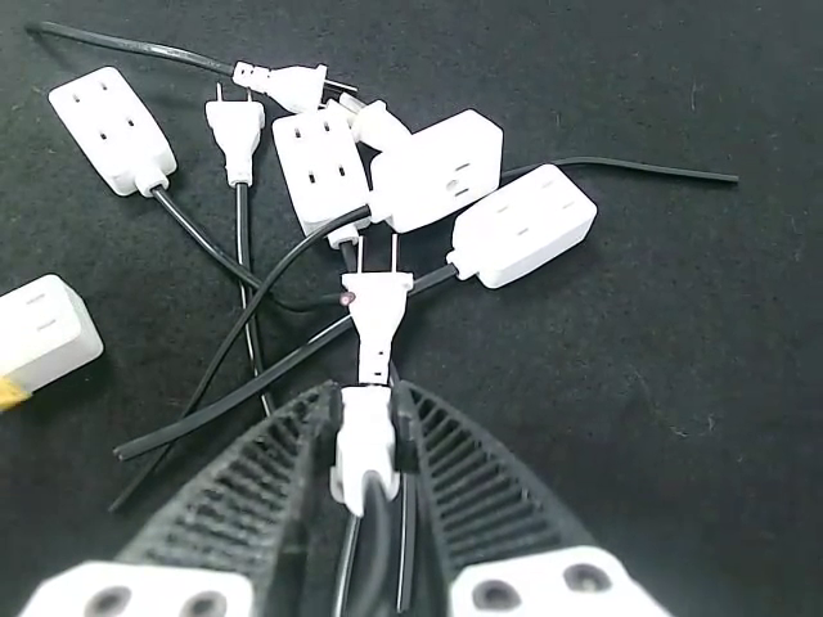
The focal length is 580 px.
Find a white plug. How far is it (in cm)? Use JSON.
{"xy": [530, 221], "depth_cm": 21.4}
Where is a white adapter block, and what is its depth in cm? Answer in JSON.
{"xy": [109, 122], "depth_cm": 23.5}
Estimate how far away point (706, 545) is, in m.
0.18
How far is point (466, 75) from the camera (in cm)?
26.6
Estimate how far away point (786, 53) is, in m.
0.27
